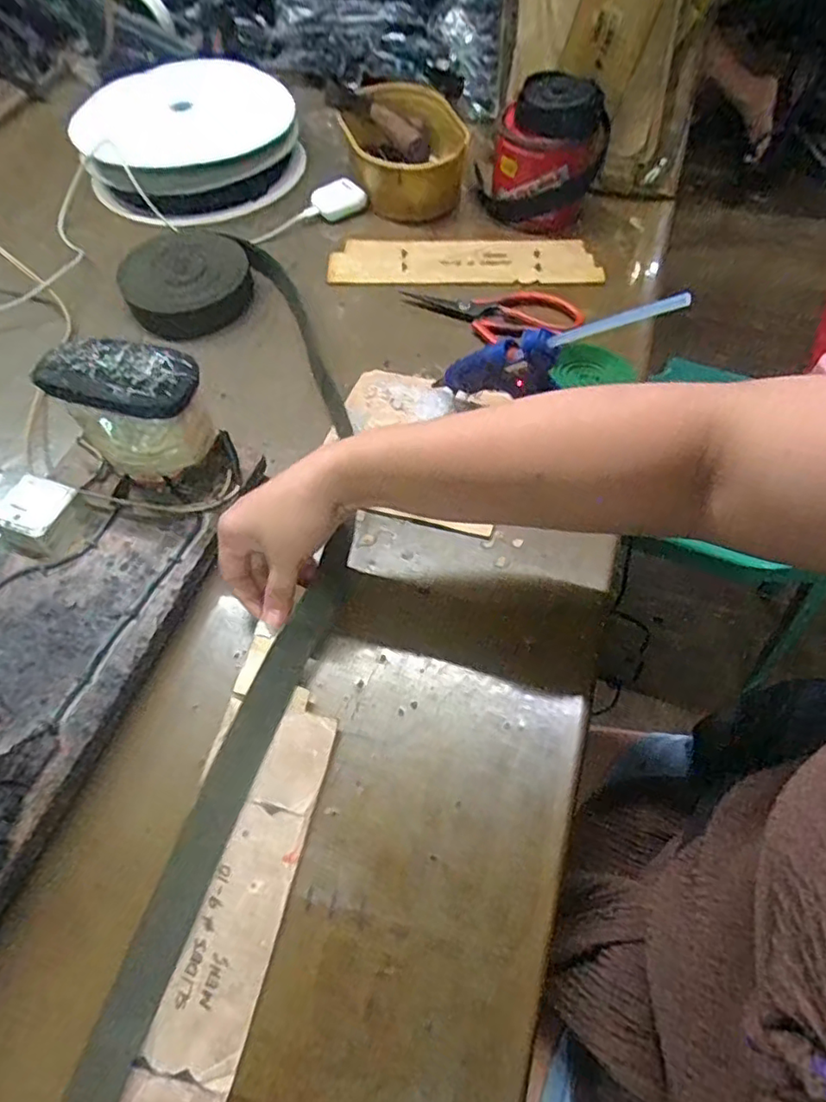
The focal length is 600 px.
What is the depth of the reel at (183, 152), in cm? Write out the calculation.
Edge pixels: (67, 138), (298, 138)
Actual size ≈ 27.0 cm
Size in pixels = 298 - 67 = 231 px
Depth = focal length · actual size / size in pixels = 600 · 27.0 / 231 = 70.1 cm
